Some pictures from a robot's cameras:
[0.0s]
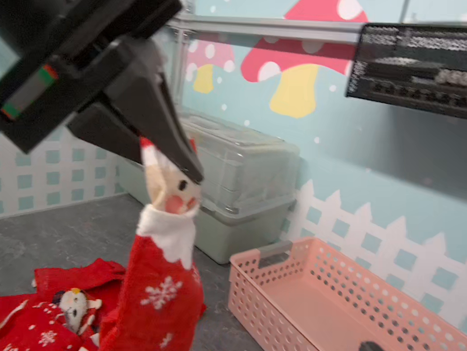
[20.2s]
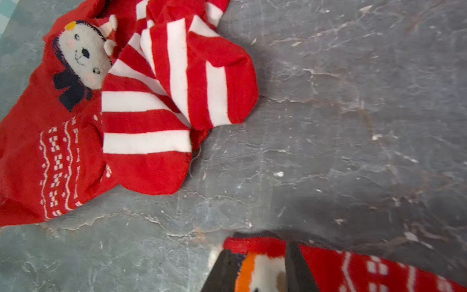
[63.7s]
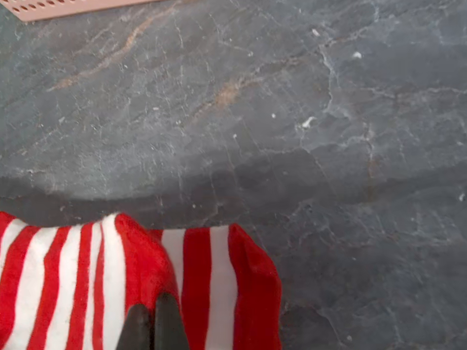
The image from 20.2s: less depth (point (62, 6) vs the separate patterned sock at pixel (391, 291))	the separate patterned sock at pixel (391, 291)
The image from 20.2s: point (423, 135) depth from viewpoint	4.2 inches
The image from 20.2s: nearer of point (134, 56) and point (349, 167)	point (349, 167)
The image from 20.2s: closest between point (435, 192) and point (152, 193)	point (435, 192)
